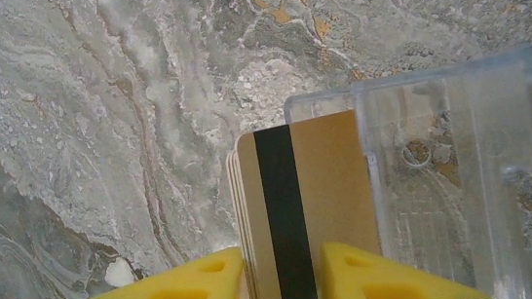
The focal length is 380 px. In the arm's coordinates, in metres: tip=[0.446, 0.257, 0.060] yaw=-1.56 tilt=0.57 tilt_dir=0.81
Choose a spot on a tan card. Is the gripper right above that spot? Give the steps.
Tan card: pixel (309, 176)
Going straight down, the gripper lands at: (285, 262)
Error right in the image ≈ 0.005 m
Error up in the image ≈ 0.021 m
Image right, in the arm's axes = (cos(yaw), sin(yaw)) = (cos(-1.56), sin(-1.56)) = (0.011, -1.000)
Image up, in the arm's axes = (-sin(yaw), cos(yaw)) = (1.000, 0.011)
Move = error right · image right + error up · image up = 0.005 · (0.011, -1.000) + 0.021 · (1.000, 0.011) = (0.021, -0.005) m
New position = tip + move = (0.446, 0.257) + (0.021, -0.005) = (0.467, 0.252) m
Distance to move = √(0.021² + (-0.005)²) = 0.022 m
Lined up (within 0.02 m)? 0.022 ≥ 0.02, so no
